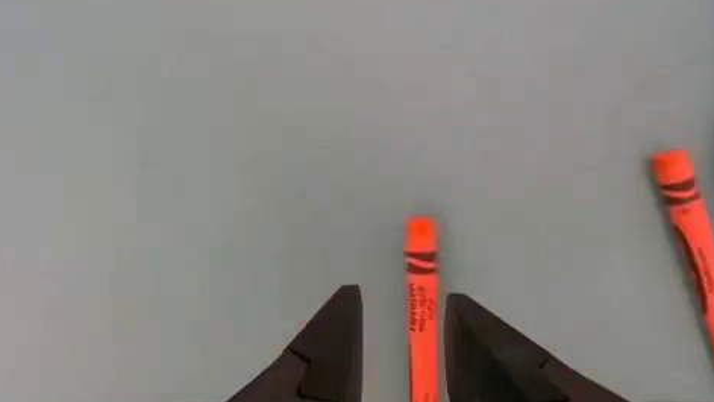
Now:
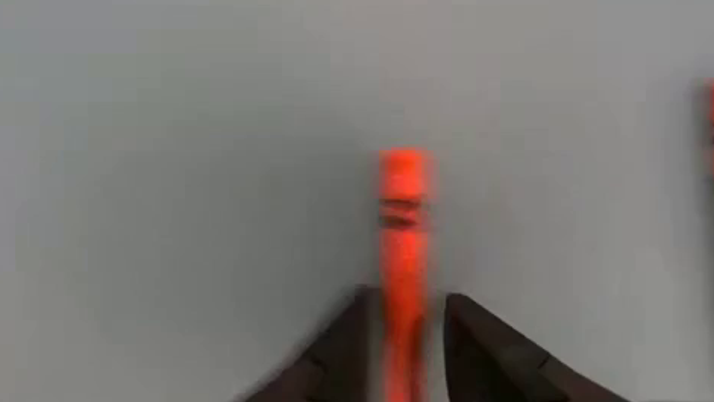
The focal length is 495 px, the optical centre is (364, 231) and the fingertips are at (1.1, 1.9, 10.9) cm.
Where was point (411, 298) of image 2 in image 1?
[431, 330]
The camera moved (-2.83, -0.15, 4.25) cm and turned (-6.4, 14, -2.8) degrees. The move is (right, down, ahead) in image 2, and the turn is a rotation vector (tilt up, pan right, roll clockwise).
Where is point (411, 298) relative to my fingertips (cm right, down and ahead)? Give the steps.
In image 1: (431, 330)
Lens distortion: small
With the camera's turn undone = (431, 330) rotated by (6.4, -14, 2.8) degrees = (306, 273)
Shift in x = 306 − 411 = -105 px
Pixels from centre = 306 − 364 = -58 px
Depth = (focal length × move right − pixels from centre × move ahead) / shift = (495 × (-2.83) − (-58) × 4.25) / (-105) = (-1400.85 − (-246.5)) / (-105) = -1154.35 / (-105) = 11.0 cm
Right of the camera = (x − centre x) × depth / focal length = (411 − 364) × 11.0 / 495 = 1.0 cm
Down from the camera = (y − centre y) × depth / focal length = (298 − 231) × 11.0 / 495 = 1.5 cm
Offset = (right, down, depth) − fingertips = (1.0, 1.5, 11.0) − (1.1, 1.9, 10.9) = (-0.1, -0.4, 0.1) cm
Would closing now pinch that exact spot? yes
